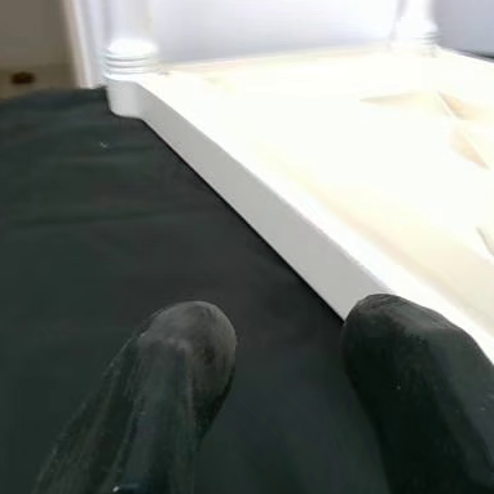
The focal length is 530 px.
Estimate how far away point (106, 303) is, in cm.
25.2
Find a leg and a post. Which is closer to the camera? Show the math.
Leg: pixel (150, 396), depth ≈ 6.6 cm
Post: pixel (129, 53), depth ≈ 45.0 cm
Compare the depths: 6.6 < 45.0
Closer: leg
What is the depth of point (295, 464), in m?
0.18
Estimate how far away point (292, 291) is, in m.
0.25
